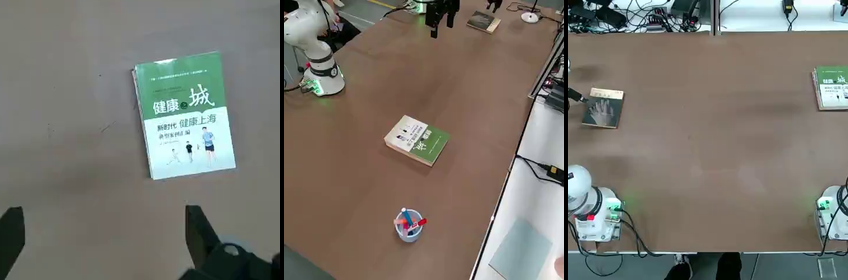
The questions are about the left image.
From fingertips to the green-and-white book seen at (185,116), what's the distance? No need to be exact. 43 cm
